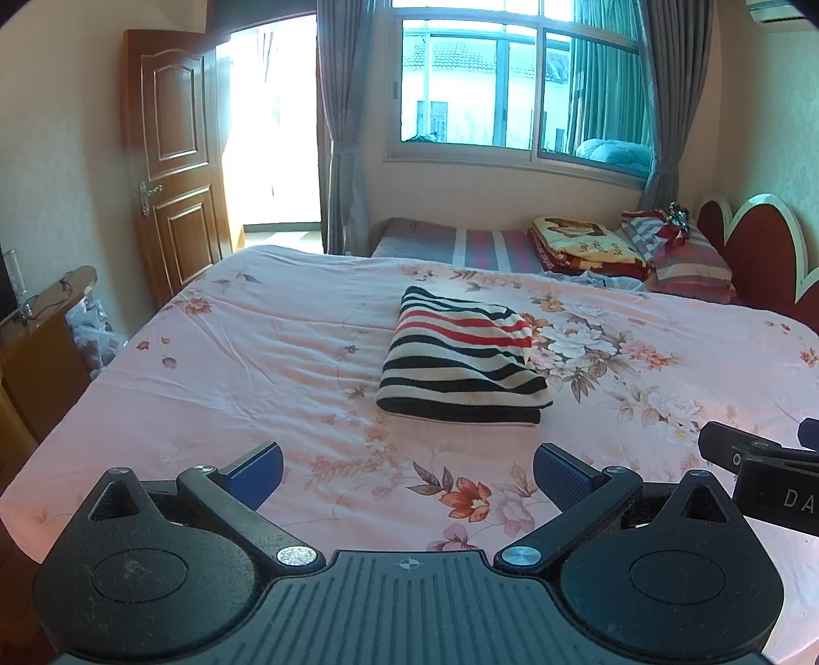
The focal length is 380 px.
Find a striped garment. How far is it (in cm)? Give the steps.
Location: (460, 358)
Edges: (390, 346), (545, 382)
Size in the image = √((545 - 390)² + (382 - 346)²) = 159 px
Real size ≈ 21.6 cm
Distance = focal length × real size / size in the image = 380 × 21.6 / 159 = 51.6 cm
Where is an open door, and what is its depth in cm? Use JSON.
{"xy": [173, 163], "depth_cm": 162.8}
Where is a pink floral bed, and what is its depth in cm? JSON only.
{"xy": [255, 358], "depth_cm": 53.9}
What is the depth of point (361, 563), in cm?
6.0
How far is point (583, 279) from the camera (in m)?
1.292
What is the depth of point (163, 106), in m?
1.399
